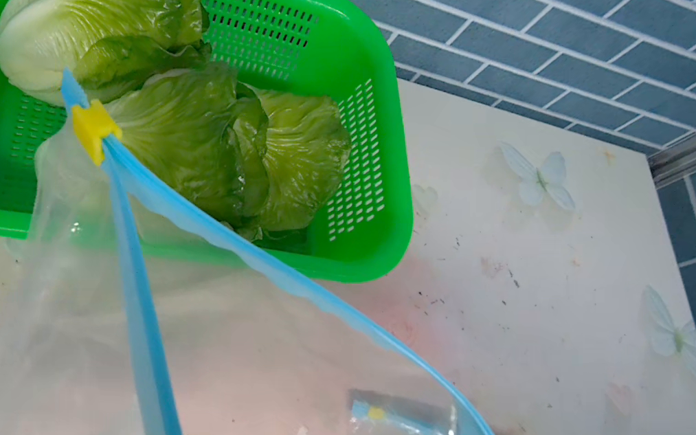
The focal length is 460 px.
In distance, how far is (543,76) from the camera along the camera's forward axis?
0.66 metres

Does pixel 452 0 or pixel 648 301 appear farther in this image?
pixel 648 301

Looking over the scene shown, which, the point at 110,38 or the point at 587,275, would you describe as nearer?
the point at 110,38

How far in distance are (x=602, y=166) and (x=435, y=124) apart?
0.28 metres

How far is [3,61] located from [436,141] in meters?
0.47

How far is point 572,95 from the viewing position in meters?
0.70

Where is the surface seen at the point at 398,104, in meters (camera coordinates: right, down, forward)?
(0.037, -0.091, 0.444)

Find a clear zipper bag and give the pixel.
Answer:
(71, 387)

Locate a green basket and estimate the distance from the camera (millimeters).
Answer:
(378,246), 386 millimeters

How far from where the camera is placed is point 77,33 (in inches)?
12.51

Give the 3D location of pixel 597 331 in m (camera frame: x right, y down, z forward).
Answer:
(0.273, 0.128, 0.631)

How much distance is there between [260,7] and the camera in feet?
1.43

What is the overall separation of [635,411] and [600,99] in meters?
0.35

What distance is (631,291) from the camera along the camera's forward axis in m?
0.69

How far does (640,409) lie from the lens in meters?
0.62

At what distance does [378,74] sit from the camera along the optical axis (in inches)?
18.01

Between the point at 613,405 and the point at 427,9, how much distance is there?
1.485ft

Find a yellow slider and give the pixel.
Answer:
(95, 124)

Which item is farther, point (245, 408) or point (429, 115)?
point (429, 115)

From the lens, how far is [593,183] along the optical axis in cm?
74.0
